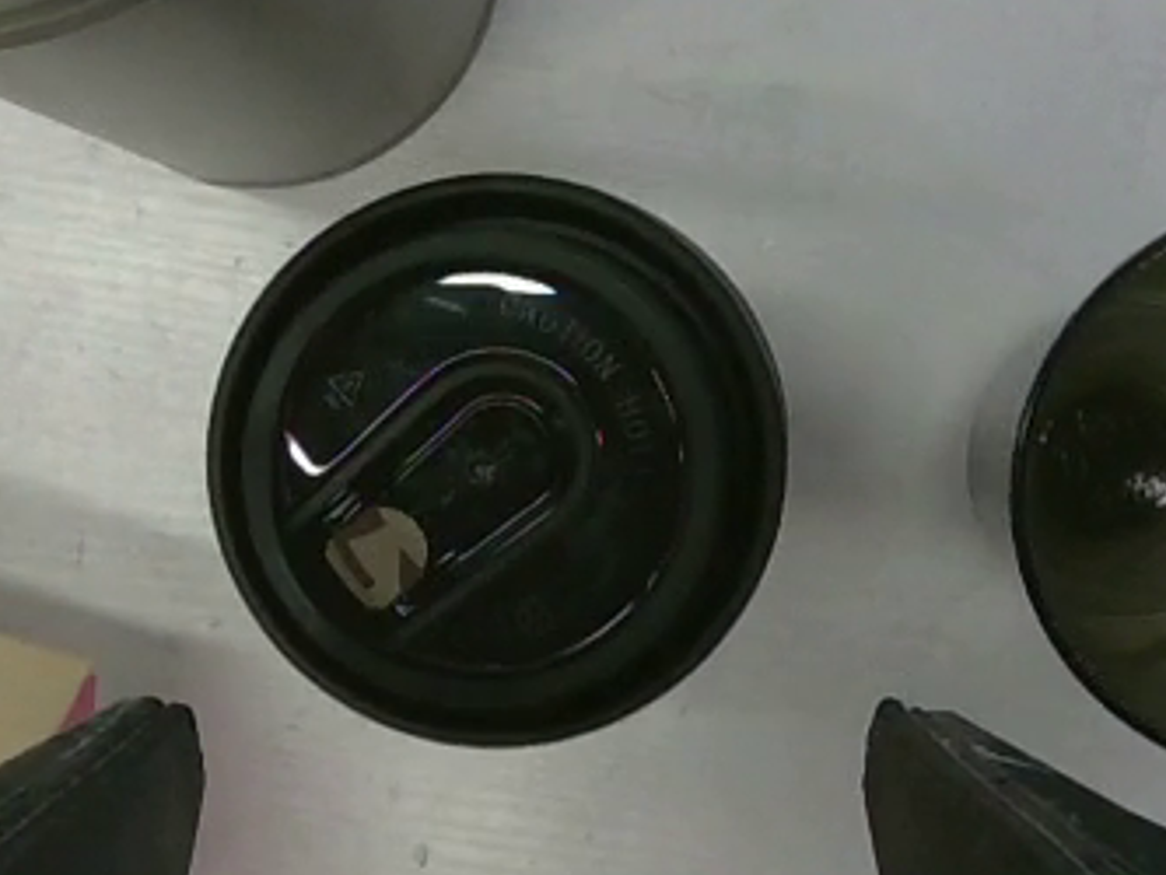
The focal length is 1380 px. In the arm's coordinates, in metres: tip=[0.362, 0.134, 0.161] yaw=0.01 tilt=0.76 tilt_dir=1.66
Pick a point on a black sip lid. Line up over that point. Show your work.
Black sip lid: pixel (498, 421)
Where the gripper would land: (538, 593)
Offset right in the image: about -0.007 m
Offset up in the image: about 0.024 m
Image right, in the arm's axes = (cos(yaw), sin(yaw)) = (cos(0.01), sin(0.01)) = (1.000, 0.010)
Image up, in the arm's axes = (-sin(yaw), cos(yaw)) = (-0.010, 1.000)
Move = offset right * image right + offset up * image up = -0.007 * (1.000, 0.010) + 0.024 * (-0.010, 1.000) = (-0.007, 0.024) m
Goal = tip + move = (0.362, 0.134) + (-0.007, 0.024) = (0.355, 0.158) m
Length of the move = sqrt((-0.007)^2 + 0.024^2) = 0.025 m
Lined up before moving (within 0.02 m)? 0.025 >= 0.02, so no
